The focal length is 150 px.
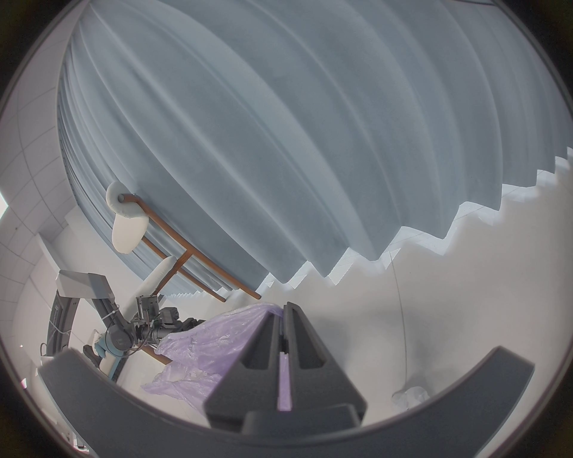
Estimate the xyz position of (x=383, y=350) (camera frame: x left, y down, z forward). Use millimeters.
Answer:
(-209, 259, 248)

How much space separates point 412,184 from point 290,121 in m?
0.31

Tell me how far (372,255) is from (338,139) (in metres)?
0.32

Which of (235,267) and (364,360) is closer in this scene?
(364,360)

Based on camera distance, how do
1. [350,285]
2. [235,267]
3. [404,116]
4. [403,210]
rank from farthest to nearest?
[235,267], [350,285], [403,210], [404,116]

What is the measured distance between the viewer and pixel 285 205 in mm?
398

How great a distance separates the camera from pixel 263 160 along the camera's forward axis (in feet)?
1.19

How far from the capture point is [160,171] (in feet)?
1.57

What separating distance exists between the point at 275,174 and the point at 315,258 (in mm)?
272

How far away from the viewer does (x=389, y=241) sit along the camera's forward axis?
416mm

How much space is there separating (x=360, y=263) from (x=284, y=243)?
0.922 ft

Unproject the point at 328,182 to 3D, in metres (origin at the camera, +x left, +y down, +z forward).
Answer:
(-0.089, -0.101, 0.313)

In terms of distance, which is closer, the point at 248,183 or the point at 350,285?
the point at 248,183

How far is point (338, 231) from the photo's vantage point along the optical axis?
477 mm

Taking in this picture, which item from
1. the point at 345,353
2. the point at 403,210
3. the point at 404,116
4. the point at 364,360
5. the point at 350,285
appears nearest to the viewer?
the point at 404,116

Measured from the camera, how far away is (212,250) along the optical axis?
1.974 feet

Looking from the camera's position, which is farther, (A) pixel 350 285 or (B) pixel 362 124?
(A) pixel 350 285

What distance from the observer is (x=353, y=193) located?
32.2 cm

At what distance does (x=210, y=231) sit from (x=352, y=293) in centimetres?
55.8

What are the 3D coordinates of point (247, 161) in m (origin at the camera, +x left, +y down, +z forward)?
(0.092, -0.164, 0.346)

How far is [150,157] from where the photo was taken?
45.3cm

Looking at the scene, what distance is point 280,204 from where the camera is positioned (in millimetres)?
392

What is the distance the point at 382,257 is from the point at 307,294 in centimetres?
28.7
